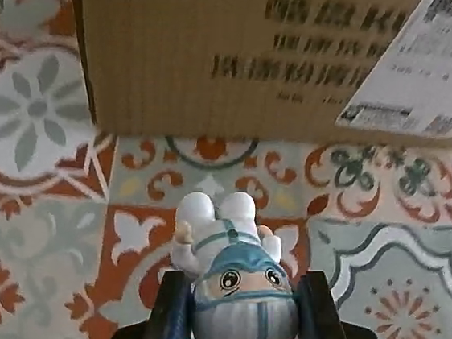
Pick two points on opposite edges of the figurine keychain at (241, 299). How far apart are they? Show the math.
True size: about 2.3 cm
Edges: (193, 311), (290, 287)
Size in the image = sqrt((290 - 193)^2 + (311 - 287)^2) = 100 px
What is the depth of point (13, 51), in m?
0.26
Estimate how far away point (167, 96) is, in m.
0.22
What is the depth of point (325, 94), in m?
0.22
